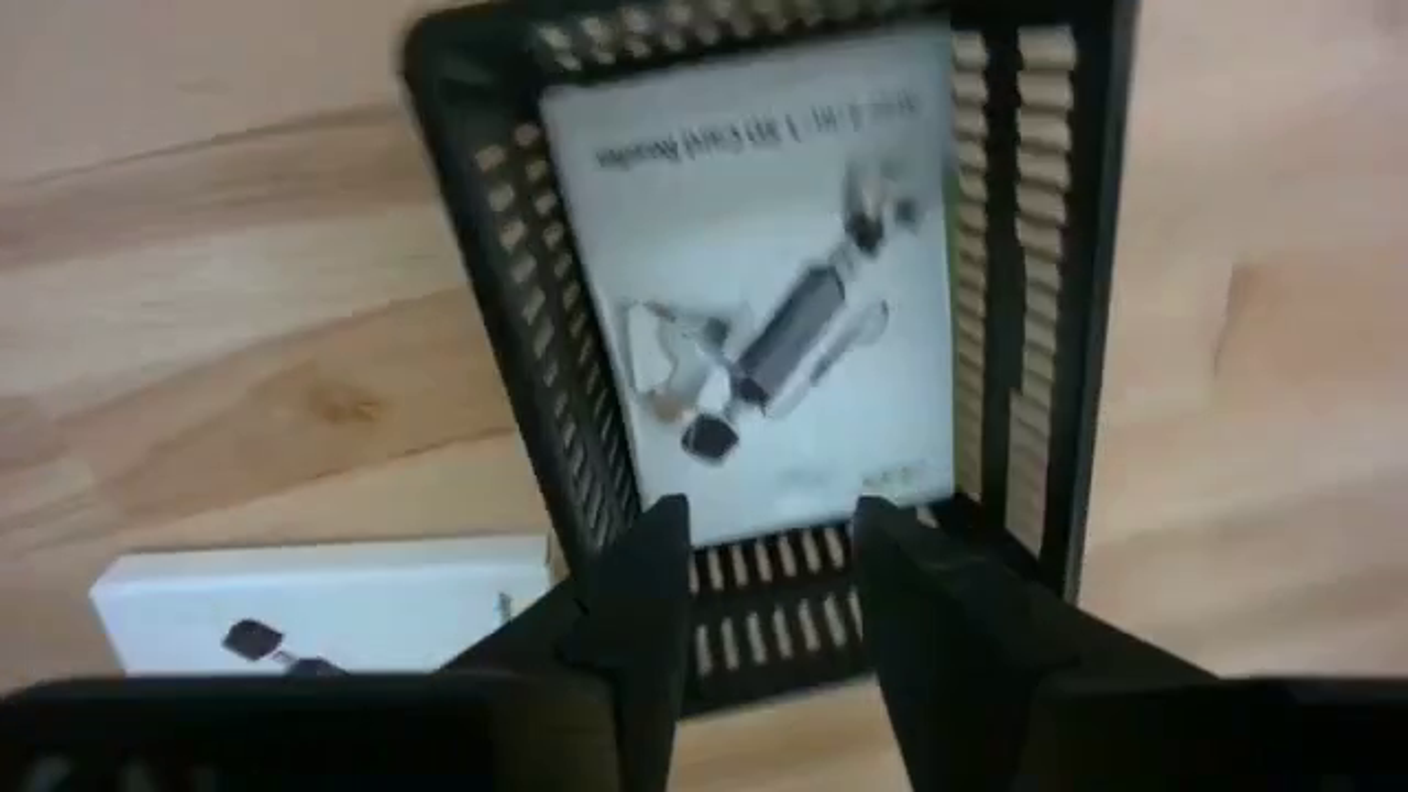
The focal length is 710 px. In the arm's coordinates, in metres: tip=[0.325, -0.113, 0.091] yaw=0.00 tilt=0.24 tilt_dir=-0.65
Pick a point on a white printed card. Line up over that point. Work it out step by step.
White printed card: pixel (757, 287)
Spot straight below the gripper: (673, 290)
Offset right in the picture: about 0.025 m
Offset up in the picture: about -0.001 m
Picture right, in the arm's axes = (cos(yaw), sin(yaw)) = (cos(0.00), sin(0.00)) = (1.000, 0.000)
Picture up, in the arm's axes = (-sin(yaw), cos(yaw)) = (0.000, 1.000)
Move = offset right * picture right + offset up * picture up = 0.025 * (1.000, 0.000) + (-0.001) * (0.000, 1.000) = (0.025, -0.001) m
Goal = tip + move = (0.325, -0.113) + (0.025, -0.001) = (0.350, -0.114) m
Length of the move = sqrt(0.025^2 + (-0.001)^2) = 0.025 m
Lined up already (within 0.02 m)? 0.025 >= 0.02, so no
